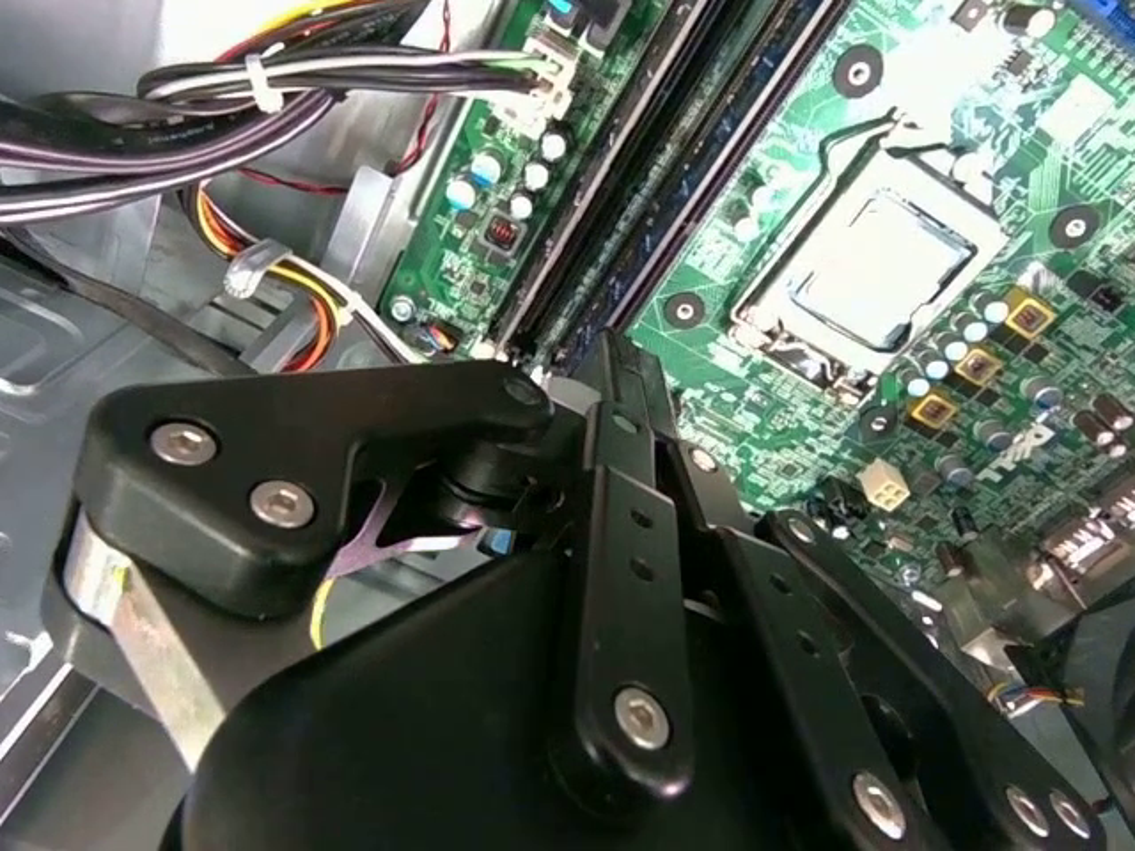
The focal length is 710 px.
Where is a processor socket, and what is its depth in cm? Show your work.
Pixel: (889, 240)
Endpoints: (771, 357), (936, 171)
Span in the image = √((936 − 771)² + (357 − 171)²) = 249 px
Real span ≈ 6.5 cm
Depth = focal length × real span ÷ span in the image = 710 × 6.5 ÷ 249 = 18.5 cm
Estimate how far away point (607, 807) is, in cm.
6.1
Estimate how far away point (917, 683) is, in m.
0.097
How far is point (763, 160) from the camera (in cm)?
18.4
